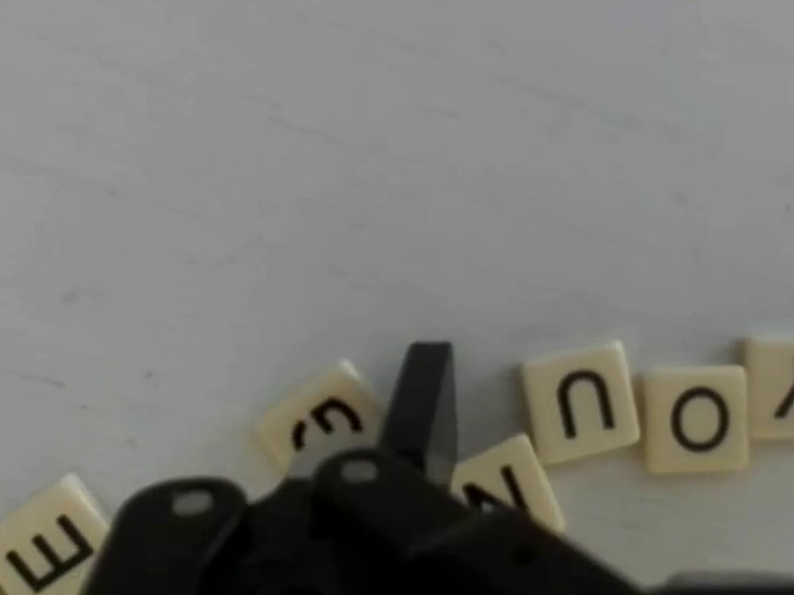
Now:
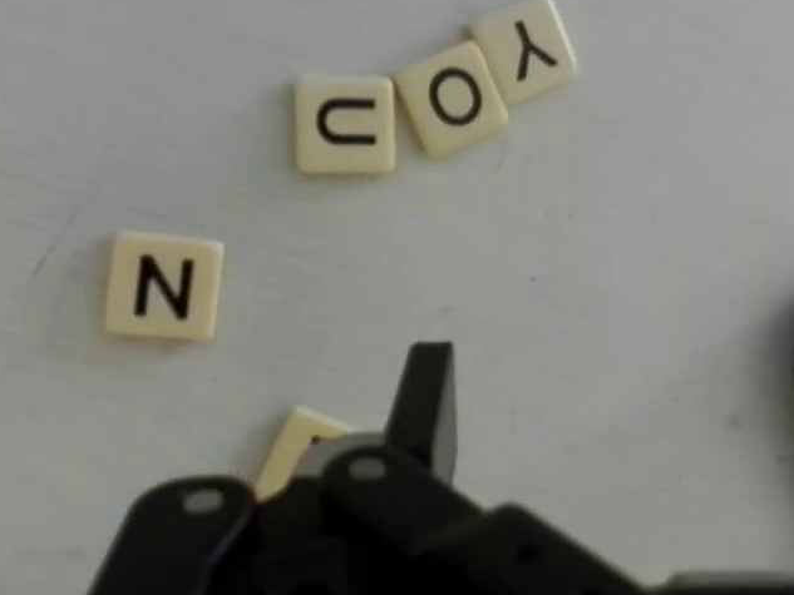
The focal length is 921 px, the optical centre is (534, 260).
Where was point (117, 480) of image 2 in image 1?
out of view
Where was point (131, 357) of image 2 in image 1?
out of view
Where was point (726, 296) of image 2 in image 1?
out of view
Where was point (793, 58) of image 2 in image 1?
out of view
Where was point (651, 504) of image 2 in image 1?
out of view
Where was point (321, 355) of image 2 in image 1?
out of view
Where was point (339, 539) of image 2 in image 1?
on the gripper
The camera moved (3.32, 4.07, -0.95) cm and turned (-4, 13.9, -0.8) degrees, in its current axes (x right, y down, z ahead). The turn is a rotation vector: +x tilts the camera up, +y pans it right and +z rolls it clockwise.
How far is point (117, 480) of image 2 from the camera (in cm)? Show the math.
In image 1: out of view, so can't triangulate
Depth ≈ 17.2 cm
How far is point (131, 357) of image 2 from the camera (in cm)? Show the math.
In image 1: out of view, so can't triangulate
Depth ≈ 17.0 cm
